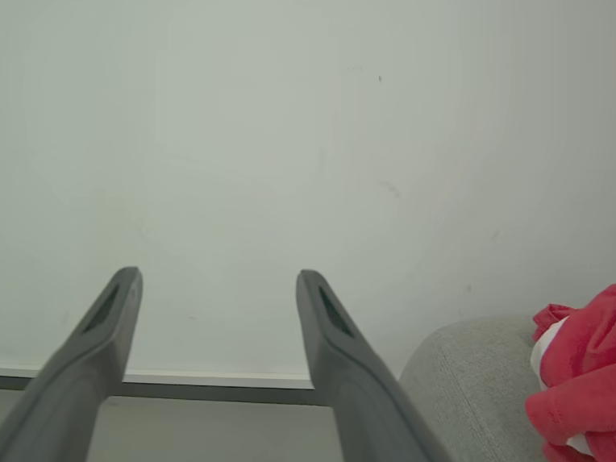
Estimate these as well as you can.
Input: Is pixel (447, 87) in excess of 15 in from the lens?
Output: yes
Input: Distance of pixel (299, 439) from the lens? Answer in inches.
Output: 28.2 in
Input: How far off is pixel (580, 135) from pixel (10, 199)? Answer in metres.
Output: 0.943 m
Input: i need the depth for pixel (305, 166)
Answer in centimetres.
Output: 64.7 cm
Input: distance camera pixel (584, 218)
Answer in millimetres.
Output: 683 mm
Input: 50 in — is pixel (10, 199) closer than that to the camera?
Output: yes
